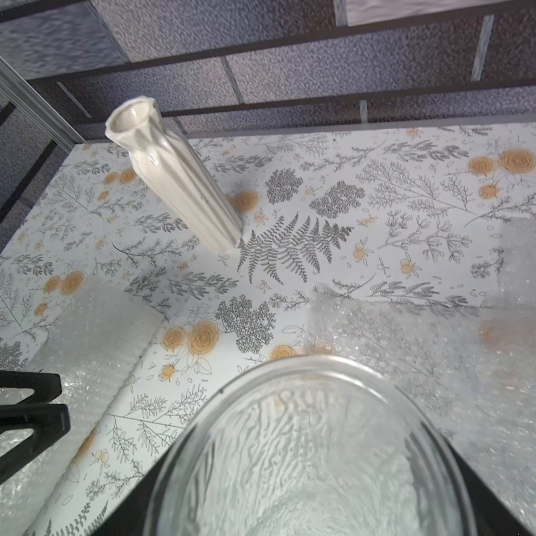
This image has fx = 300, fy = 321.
Input: Width of the vase greater than 10 cm?
Output: No
